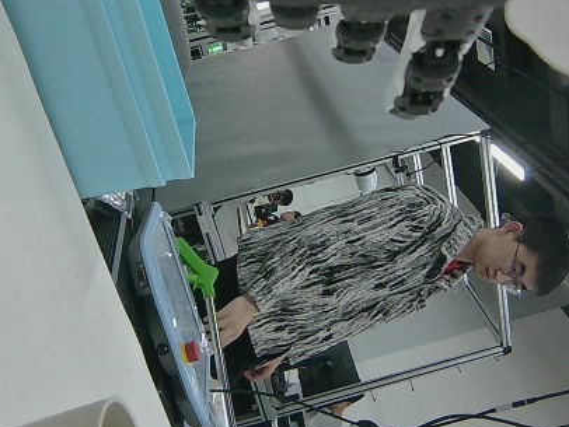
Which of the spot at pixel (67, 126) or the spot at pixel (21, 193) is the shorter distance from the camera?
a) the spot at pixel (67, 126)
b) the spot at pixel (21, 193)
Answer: b) the spot at pixel (21, 193)
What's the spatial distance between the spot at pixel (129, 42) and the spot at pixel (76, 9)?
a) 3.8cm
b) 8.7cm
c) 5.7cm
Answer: c) 5.7cm
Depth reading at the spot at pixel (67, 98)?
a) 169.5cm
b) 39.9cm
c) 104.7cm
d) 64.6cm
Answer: d) 64.6cm
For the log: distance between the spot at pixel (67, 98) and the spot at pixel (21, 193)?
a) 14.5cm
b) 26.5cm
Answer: a) 14.5cm
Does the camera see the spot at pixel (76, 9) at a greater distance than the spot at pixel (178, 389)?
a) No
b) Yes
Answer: a) No
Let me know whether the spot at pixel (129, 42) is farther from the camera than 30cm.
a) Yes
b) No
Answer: a) Yes
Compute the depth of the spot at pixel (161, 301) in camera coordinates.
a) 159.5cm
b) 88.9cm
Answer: b) 88.9cm
